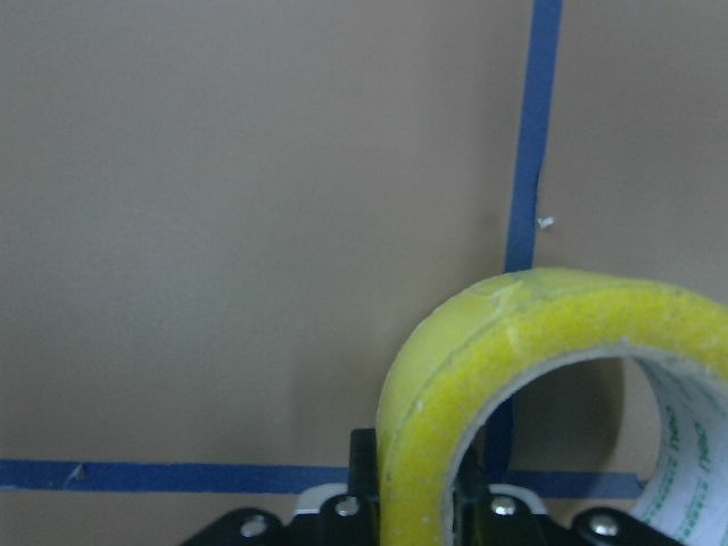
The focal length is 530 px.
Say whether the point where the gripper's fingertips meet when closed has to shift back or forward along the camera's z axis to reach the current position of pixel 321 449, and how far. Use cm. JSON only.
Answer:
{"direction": "forward", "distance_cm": 2.0}

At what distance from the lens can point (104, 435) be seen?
0.172 meters

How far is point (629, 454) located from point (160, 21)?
21.8 centimetres

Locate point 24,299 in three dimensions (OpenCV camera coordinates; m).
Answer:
(-0.109, 0.009, 0.166)

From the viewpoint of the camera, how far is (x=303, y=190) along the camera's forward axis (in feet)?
0.566

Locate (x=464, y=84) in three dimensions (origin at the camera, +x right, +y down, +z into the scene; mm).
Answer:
(32, -63, 175)

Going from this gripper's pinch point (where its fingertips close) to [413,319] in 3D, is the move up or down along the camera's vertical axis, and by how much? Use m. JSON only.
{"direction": "up", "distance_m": 0.042}

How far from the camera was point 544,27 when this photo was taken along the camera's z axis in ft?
0.579

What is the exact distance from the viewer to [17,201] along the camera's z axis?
0.536 ft

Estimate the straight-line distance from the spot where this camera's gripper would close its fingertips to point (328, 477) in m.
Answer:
0.035

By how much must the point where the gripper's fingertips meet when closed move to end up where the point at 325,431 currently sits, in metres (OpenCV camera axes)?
(-0.027, -0.004, 0.019)

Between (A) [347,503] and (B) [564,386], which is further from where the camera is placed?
(B) [564,386]

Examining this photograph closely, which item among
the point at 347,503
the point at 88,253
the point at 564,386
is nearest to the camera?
the point at 347,503

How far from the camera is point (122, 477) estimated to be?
6.83 inches

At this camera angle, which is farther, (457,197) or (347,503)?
(457,197)

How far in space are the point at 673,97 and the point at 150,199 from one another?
0.181 meters

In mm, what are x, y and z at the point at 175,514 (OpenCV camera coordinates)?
(-65, 82, 177)

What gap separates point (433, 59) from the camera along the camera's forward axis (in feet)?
0.570

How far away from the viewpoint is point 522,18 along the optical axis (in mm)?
176

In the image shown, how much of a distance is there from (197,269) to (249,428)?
0.056 metres

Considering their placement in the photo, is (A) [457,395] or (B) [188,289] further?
(B) [188,289]

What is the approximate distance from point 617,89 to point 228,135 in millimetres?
133

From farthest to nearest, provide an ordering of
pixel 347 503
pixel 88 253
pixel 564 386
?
1. pixel 564 386
2. pixel 88 253
3. pixel 347 503

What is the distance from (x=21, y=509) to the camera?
171 millimetres

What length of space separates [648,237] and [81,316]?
19.4 centimetres

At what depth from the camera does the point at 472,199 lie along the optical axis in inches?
7.04

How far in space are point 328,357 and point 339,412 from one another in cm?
1.9
